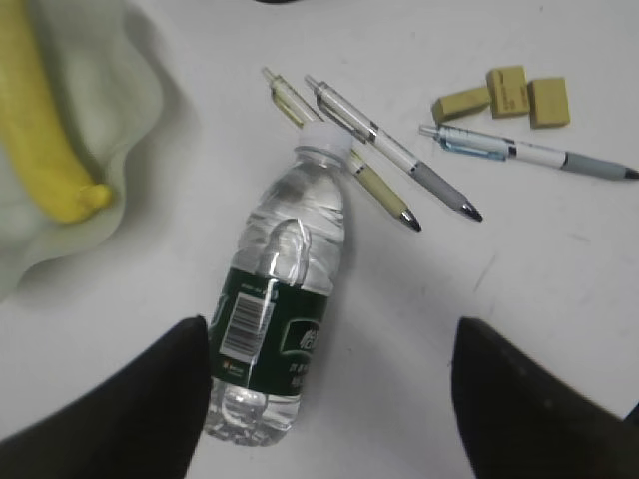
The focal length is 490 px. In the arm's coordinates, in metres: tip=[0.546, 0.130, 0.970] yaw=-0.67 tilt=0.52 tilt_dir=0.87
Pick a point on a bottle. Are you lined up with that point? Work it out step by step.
Bottle: pixel (280, 318)
Where the gripper would land: (321, 327)
Error right in the picture ~ -0.022 m
Error up in the picture ~ 0.005 m
Picture right, in the arm's axes = (cos(yaw), sin(yaw)) = (cos(-0.67), sin(-0.67)) = (0.784, -0.621)
Picture up, in the arm's axes = (-sin(yaw), cos(yaw)) = (0.621, 0.784)
Move = error right * picture right + error up * picture up = -0.022 * (0.784, -0.621) + 0.005 * (0.621, 0.784) = (-0.014, 0.018) m
Target = tip + move = (0.546, 0.130) + (-0.014, 0.018) = (0.532, 0.148) m
Length of the move = sqrt((-0.014)**2 + 0.018**2) = 0.023 m
Lined up (within 0.02 m)? 0.023 >= 0.02, so no
